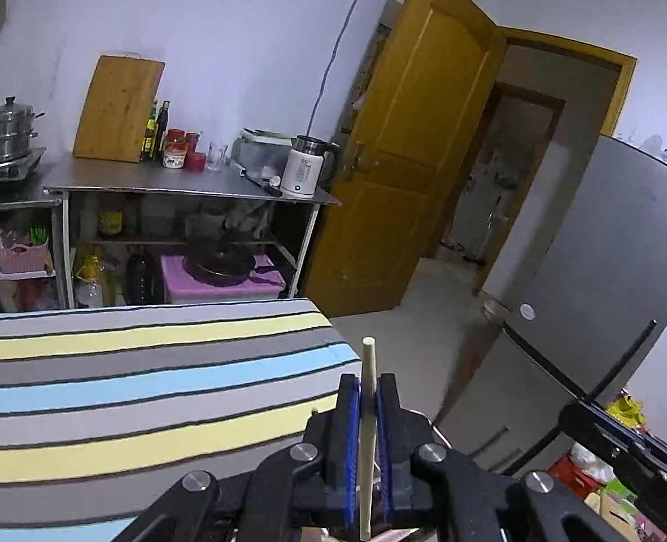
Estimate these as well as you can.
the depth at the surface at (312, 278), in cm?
approximately 175.3 centimetres
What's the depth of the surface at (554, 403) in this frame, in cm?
approximately 94.1 centimetres
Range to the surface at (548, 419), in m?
approximately 0.958 metres
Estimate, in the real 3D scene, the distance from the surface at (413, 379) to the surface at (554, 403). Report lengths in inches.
approximately 33.3 inches
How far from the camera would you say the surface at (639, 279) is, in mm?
approximately 738 millimetres
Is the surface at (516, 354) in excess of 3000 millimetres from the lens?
no
